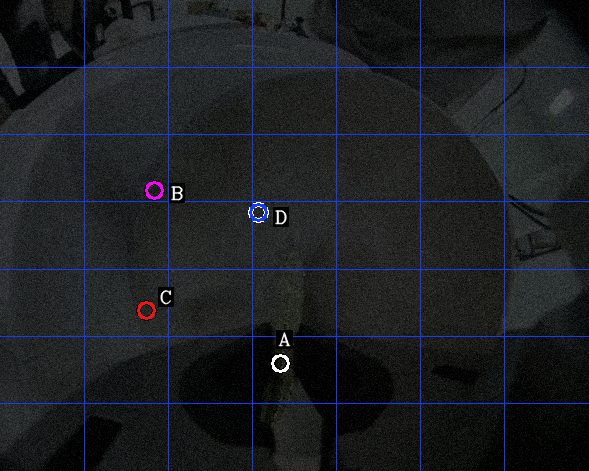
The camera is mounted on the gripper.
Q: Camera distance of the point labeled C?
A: About 114 mm.
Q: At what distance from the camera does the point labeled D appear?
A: About 202 mm.
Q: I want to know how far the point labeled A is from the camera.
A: About 80 mm.
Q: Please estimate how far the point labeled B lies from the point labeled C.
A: About 140 mm.
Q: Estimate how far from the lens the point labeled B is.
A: About 153 mm.
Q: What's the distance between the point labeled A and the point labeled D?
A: About 167 mm.
